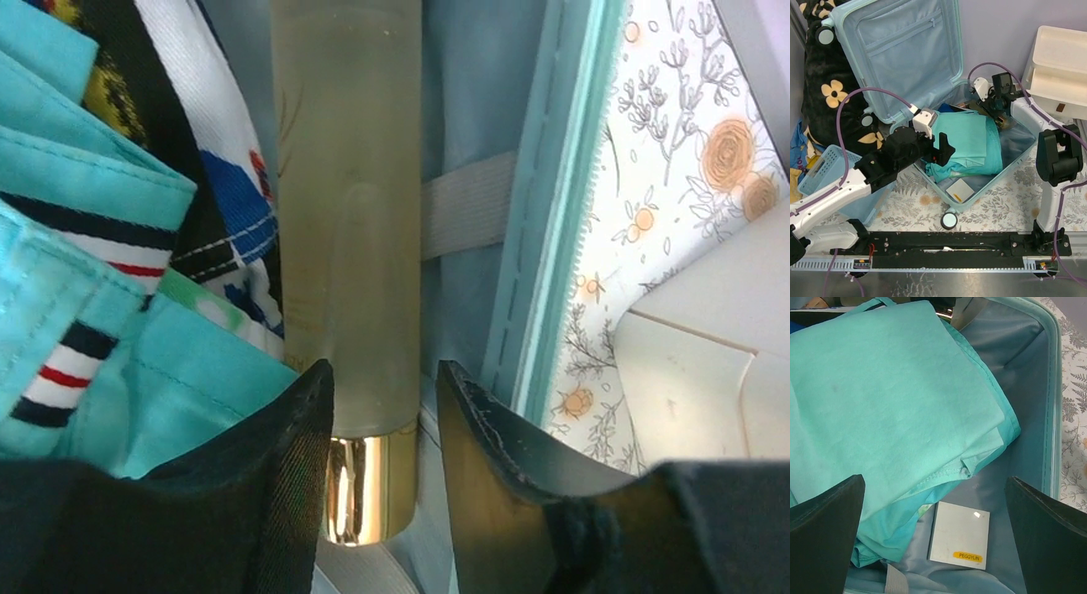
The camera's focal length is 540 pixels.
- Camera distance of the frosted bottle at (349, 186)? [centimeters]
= 14.6
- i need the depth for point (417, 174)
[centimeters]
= 15.7
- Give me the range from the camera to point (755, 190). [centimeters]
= 31.5
